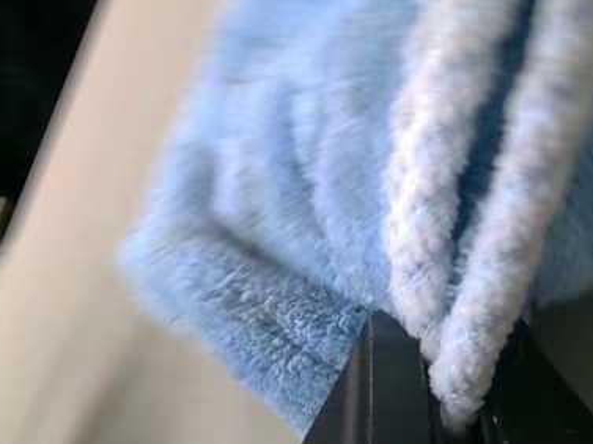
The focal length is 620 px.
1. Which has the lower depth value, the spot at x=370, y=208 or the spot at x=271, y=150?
The spot at x=370, y=208
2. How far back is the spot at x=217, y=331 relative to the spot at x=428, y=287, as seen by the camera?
1.7 inches
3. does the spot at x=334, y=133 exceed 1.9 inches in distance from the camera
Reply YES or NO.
YES
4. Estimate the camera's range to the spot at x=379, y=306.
3.3 inches
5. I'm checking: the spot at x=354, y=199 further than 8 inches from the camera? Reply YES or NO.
NO
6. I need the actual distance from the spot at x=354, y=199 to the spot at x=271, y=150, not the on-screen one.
1.0 inches
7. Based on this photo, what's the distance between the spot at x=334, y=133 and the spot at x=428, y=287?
1.5 inches
